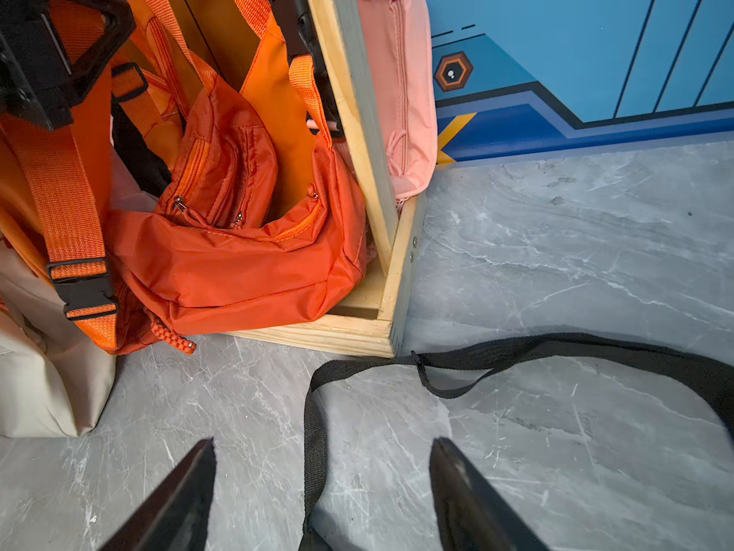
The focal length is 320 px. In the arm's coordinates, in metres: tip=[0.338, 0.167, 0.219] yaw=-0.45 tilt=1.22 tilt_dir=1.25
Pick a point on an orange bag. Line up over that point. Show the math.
Orange bag: pixel (233, 263)
Where the gripper would land: (412, 533)
Offset right in the picture ≈ -0.133 m
Offset up in the picture ≈ 0.202 m
Picture right, in the arm's axes = (cos(yaw), sin(yaw)) = (cos(-0.45), sin(-0.45)) = (0.900, -0.435)
Picture up, in the arm's axes = (-sin(yaw), cos(yaw)) = (0.435, 0.900)
Move = offset right · picture right + offset up · picture up = -0.133 · (0.900, -0.435) + 0.202 · (0.435, 0.900) = (-0.032, 0.240) m
Target = tip + move = (0.338, 0.167) + (-0.032, 0.240) = (0.306, 0.407) m
Length of the move = √((-0.032)² + 0.240²) = 0.242 m
Already lined up (within 0.02 m)? 0.242 ≥ 0.02, so no
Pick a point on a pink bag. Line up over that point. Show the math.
Pink bag: pixel (403, 98)
Where the gripper would land: (412, 533)
Offset right in the picture ≈ 0.070 m, after correcting for the viewing angle (in raw pixels, the point is left of the landing spot)
Offset up in the picture ≈ 0.343 m
Picture right, in the arm's axes = (cos(yaw), sin(yaw)) = (cos(-0.45), sin(-0.45)) = (0.900, -0.435)
Picture up, in the arm's axes = (-sin(yaw), cos(yaw)) = (0.435, 0.900)
Move = offset right · picture right + offset up · picture up = 0.070 · (0.900, -0.435) + 0.343 · (0.435, 0.900) = (0.212, 0.278) m
Target = tip + move = (0.338, 0.167) + (0.212, 0.278) = (0.550, 0.445) m
Length of the move = √(0.212² + 0.278²) = 0.350 m
Already lined up (within 0.02 m)? 0.350 ≥ 0.02, so no
